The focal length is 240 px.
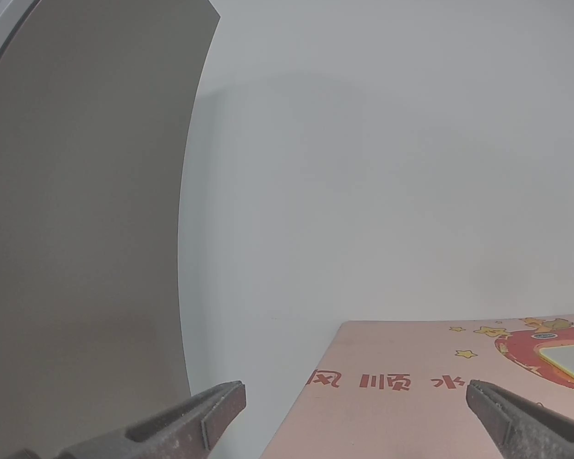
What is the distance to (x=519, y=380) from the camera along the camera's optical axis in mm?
165

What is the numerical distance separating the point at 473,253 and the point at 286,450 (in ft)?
1.889

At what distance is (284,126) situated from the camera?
2.255 feet

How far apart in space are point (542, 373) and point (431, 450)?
229mm

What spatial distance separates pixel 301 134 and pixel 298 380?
671 mm

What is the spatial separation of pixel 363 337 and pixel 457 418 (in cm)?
27.5

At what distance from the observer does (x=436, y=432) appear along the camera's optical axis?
0.427 feet

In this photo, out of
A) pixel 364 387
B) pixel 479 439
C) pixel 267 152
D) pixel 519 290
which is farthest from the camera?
pixel 267 152

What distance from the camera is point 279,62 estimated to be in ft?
2.415

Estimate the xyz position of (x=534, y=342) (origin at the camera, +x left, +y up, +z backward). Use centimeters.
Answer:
(-44.8, -19.8, -25.6)

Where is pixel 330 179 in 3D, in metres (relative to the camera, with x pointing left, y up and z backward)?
(-0.108, 0.130, -0.620)

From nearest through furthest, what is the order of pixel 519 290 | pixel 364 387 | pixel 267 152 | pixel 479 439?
pixel 479 439 < pixel 364 387 < pixel 519 290 < pixel 267 152

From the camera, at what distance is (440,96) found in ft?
1.818

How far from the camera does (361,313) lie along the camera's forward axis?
54.0cm

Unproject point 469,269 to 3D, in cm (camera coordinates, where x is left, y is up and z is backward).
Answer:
(-43.6, -8.8, -46.6)

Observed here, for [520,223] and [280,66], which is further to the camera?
[280,66]

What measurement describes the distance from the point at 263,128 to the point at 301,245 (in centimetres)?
36.6

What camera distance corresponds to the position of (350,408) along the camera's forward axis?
19.2 cm

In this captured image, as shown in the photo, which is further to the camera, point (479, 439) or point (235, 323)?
point (235, 323)

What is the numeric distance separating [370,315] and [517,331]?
0.349 metres

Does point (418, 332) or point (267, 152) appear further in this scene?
point (267, 152)

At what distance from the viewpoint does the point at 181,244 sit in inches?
29.21

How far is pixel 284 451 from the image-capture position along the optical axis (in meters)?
0.142
